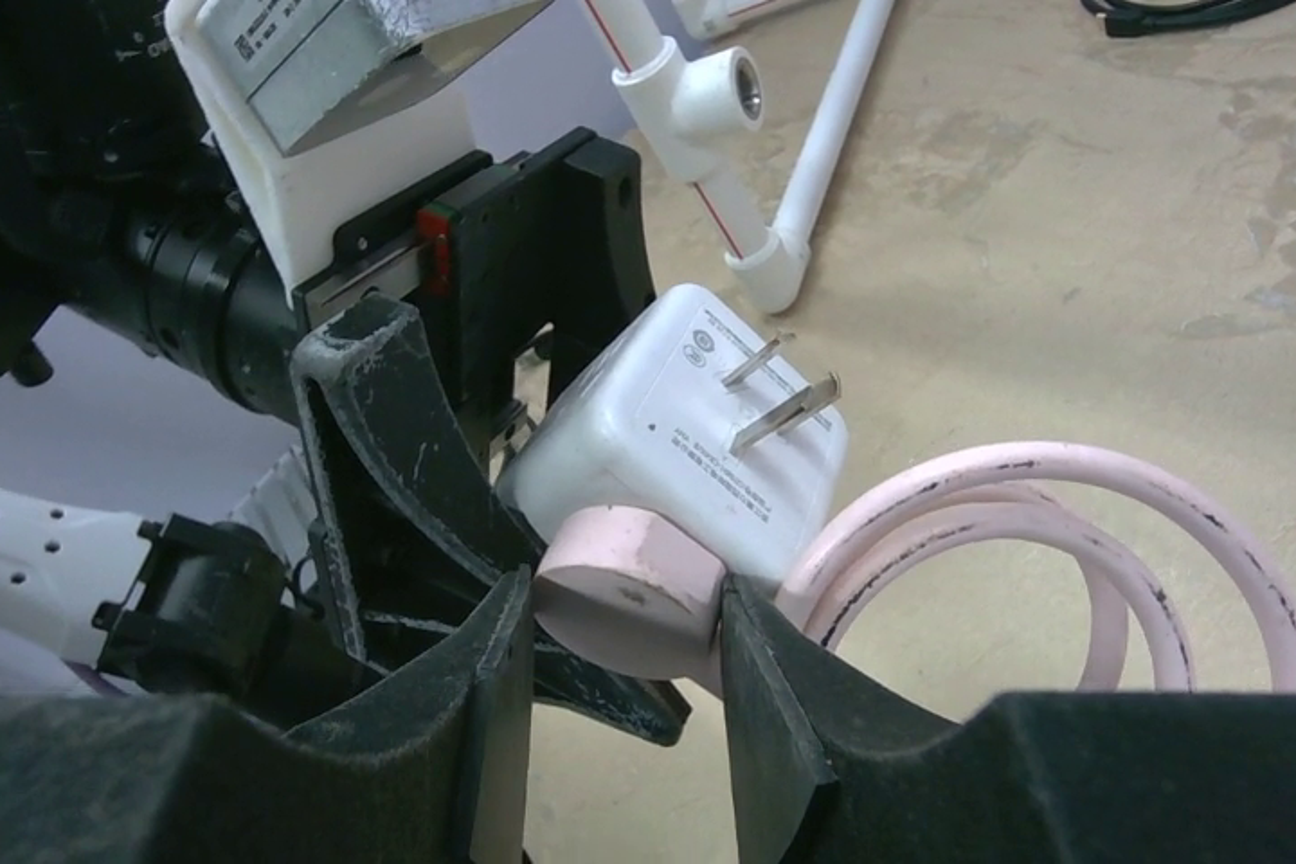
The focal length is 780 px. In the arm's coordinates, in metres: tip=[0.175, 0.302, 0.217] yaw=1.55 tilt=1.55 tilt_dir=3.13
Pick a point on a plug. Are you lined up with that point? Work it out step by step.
Plug: at (688, 432)
Where the gripper would land if lowered vertically: (932, 842)
Gap right in the image ≈ 0.018 m (measured in the arm's xy plane; from this camera angle, the point appears left of the landing spot)
Gap up in the image ≈ 0.023 m
Image right, in the arm's axes = (cos(yaw), sin(yaw)) = (cos(1.55), sin(1.55)) = (0.021, 1.000)
Image up, in the arm's axes = (-sin(yaw), cos(yaw)) = (-1.000, 0.021)
Move = gap right × image right + gap up × image up = 0.018 × (0.021, 1.000) + 0.023 × (-1.000, 0.021) = (-0.023, 0.018) m
Goal = tip + move = (0.175, 0.302) + (-0.023, 0.018) = (0.152, 0.320) m
Distance to move = √((-0.023)² + 0.018²) = 0.029 m
Lined up (within 0.02 m)? 0.029 ≥ 0.02, so no
